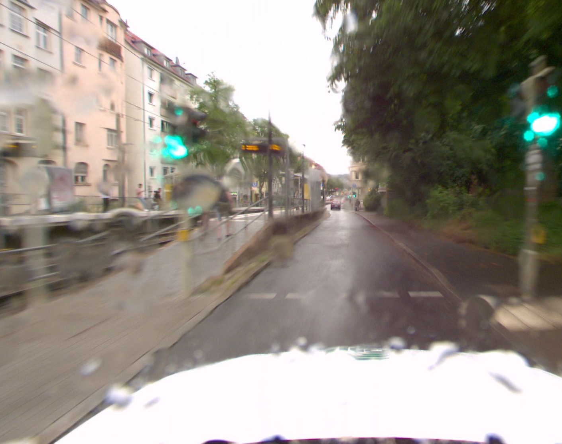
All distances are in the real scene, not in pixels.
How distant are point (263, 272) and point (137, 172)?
1564 inches

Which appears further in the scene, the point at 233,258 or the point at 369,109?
the point at 369,109

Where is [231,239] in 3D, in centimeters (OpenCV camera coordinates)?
(-122, 45, 1090)

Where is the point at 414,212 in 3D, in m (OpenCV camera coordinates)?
(9.27, -0.61, 25.44)

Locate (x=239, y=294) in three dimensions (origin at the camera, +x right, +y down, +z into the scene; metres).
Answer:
(-0.63, 1.21, 6.94)

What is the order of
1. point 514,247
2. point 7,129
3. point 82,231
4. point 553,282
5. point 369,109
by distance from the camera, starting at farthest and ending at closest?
point 7,129
point 82,231
point 369,109
point 514,247
point 553,282

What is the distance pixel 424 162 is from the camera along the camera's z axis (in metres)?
19.3

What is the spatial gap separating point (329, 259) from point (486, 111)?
5.68 metres

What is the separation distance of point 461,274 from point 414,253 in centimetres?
314

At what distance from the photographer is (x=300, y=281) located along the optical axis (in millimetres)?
7780

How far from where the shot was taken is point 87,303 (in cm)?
645

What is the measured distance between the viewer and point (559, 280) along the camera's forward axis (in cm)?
616

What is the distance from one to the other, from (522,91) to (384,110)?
18.0 feet

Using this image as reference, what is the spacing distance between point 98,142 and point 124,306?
116ft

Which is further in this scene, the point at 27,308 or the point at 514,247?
the point at 514,247

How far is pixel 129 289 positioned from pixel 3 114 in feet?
88.5

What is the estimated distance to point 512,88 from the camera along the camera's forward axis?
5.07 m

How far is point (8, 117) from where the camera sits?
28.4m

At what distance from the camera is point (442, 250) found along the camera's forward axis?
10542 mm

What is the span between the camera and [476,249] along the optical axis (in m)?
10.3

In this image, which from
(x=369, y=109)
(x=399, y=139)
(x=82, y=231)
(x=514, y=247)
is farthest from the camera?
(x=82, y=231)

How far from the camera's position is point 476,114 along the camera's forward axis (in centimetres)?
960

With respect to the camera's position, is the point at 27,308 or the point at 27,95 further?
the point at 27,308
